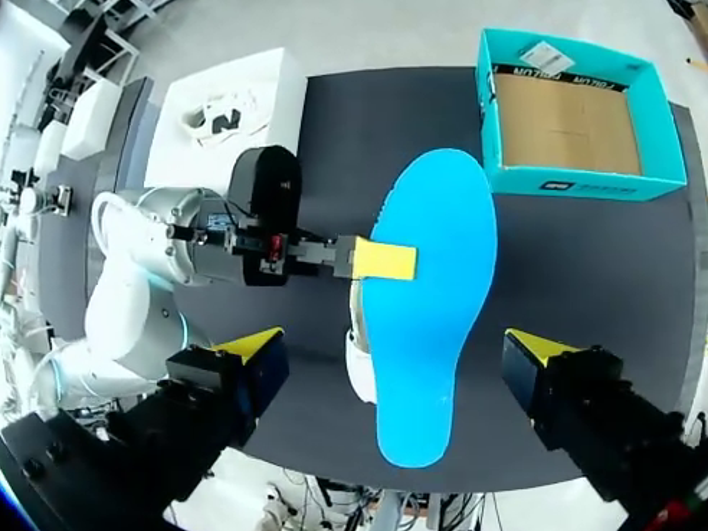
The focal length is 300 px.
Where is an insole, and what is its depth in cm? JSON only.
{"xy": [439, 212], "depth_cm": 20.3}
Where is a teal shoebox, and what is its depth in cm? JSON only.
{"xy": [573, 111], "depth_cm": 56.2}
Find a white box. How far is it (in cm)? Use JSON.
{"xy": [180, 161], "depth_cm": 65.9}
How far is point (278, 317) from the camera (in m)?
0.598
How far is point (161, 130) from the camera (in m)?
0.572
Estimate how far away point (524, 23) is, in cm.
144.0
